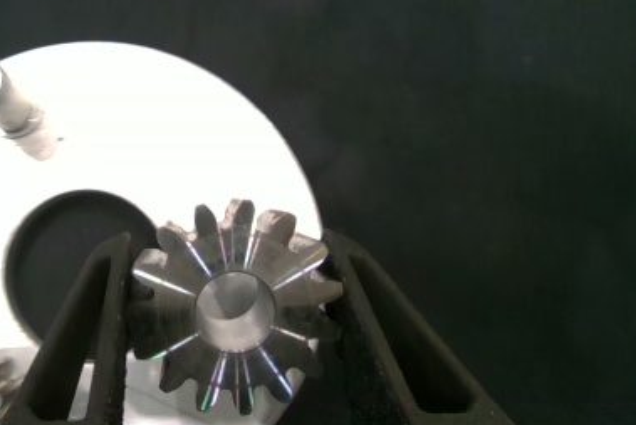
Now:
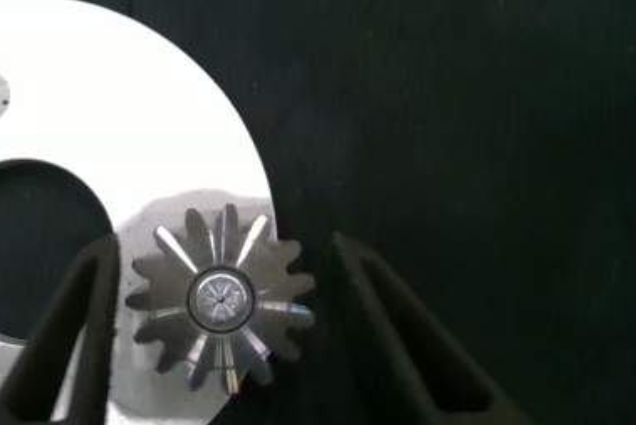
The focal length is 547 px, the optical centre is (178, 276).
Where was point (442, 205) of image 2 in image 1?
[480, 242]
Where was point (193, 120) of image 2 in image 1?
[245, 160]
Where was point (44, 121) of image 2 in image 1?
[105, 161]
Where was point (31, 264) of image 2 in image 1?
hidden
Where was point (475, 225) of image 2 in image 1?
[513, 262]
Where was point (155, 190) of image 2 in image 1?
hidden
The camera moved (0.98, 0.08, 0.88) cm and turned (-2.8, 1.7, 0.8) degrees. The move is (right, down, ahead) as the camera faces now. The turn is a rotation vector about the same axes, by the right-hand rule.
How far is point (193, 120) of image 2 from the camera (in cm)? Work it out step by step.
Match in image 1: (245, 160)
Lens distortion: small
With the camera's turn undone = (245, 160) rotated by (2.8, -1.7, -0.8) degrees = (227, 131)
Parallax in x = 227 - 193 = 34 px
Pixels from centre = 227 - 178 = 49 px
Depth = (focal length * move right - pixels from centre * move ahead) / parallax = (547 * 0.98 - 49 * 0.88) / 34 = (536.06 - 43.12) / 34 = 492.94 / 34 = 14.5 cm
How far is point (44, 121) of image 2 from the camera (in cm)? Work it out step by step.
Match in image 1: (105, 161)
Lens distortion: small
With the camera's turn undone = (105, 161) rotated by (2.8, -1.7, -0.8) degrees = (86, 133)
Parallax in x = 86 - 44 = 42 px
Pixels from centre = 86 - 178 = -92 px
Depth = (focal length * move right - pixels from centre * move ahead) / parallax = (547 * 0.98 - (-92) * 0.88) / 42 = (536.06 - (-80.96)) / 42 = 617.02 / 42 = 14.7 cm
